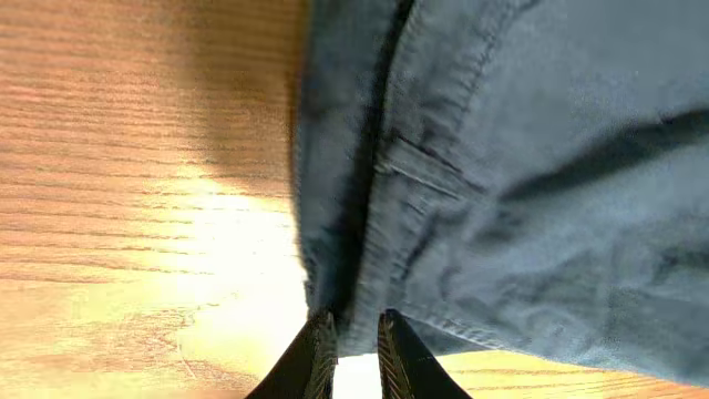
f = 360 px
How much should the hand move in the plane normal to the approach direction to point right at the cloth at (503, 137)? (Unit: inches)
Aligning the claw with the cloth at (503, 137) in the gripper's own frame takes 2.9 inches right and 0.8 inches up.
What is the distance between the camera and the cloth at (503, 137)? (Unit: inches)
The cloth at (503, 137) is at a depth of 7.0 inches.
